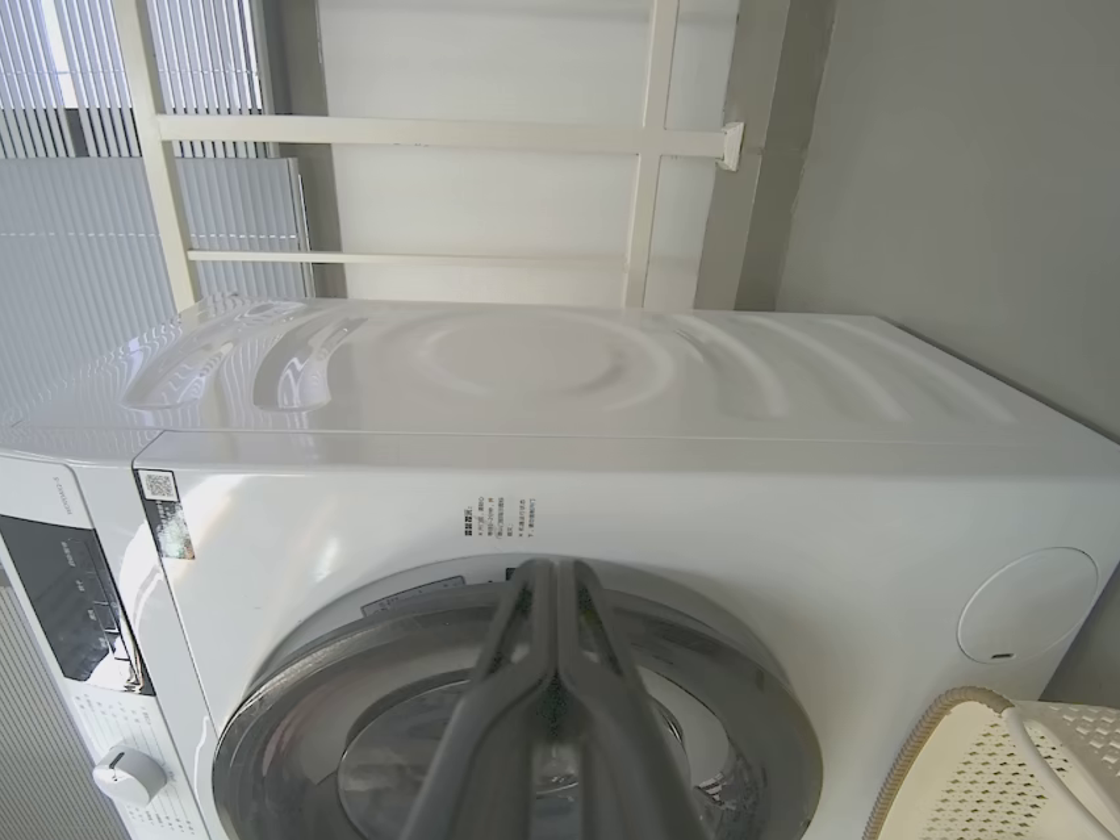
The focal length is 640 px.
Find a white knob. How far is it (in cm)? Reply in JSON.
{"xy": [130, 776], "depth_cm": 50.8}
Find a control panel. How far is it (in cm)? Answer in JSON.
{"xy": [70, 597], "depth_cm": 43.6}
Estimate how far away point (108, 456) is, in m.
0.381
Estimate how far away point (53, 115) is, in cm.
102.1
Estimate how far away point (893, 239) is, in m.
0.701
